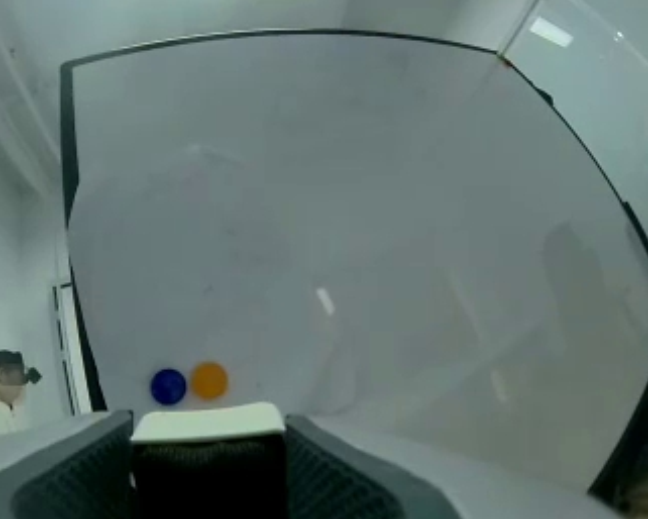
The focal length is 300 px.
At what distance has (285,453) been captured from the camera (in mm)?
90

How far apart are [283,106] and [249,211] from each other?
20.0 centimetres

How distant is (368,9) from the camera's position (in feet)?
8.145

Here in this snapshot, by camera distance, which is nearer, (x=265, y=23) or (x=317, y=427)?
(x=317, y=427)

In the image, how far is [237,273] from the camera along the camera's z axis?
0.906 feet

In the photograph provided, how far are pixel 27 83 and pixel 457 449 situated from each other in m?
2.930

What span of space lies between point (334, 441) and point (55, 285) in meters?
2.865

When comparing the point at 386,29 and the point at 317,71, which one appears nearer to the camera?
the point at 317,71

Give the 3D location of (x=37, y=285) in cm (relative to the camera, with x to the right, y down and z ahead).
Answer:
(-238.3, 22.8, 181.0)

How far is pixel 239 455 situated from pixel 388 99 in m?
0.558

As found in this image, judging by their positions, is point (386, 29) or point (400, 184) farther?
point (386, 29)

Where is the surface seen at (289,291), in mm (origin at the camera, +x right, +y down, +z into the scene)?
(-31, 30, 289)

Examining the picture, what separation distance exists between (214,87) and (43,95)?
2488mm

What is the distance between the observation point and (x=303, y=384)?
25.6 cm

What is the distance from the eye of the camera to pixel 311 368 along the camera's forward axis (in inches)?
10.41

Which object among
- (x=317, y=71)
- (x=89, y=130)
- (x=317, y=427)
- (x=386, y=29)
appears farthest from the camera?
(x=386, y=29)

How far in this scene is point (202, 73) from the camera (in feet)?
1.319

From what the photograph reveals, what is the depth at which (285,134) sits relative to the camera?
38.7 centimetres

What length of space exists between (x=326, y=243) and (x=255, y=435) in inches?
9.93

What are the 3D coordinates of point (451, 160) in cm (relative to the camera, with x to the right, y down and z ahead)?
(20.2, -14.9, 48.6)

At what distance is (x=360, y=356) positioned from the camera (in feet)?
0.944

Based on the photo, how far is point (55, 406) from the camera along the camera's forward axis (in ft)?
5.140

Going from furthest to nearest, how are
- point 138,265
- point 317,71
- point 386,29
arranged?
point 386,29 > point 317,71 > point 138,265
